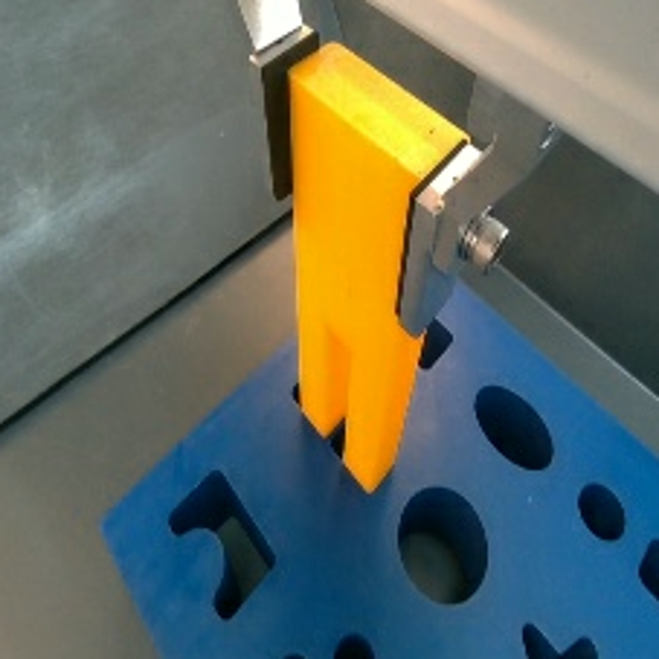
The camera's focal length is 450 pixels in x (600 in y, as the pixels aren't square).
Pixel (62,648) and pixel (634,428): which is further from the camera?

Pixel (634,428)

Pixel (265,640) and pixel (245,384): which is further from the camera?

Pixel (245,384)

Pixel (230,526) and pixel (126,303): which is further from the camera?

Pixel (126,303)

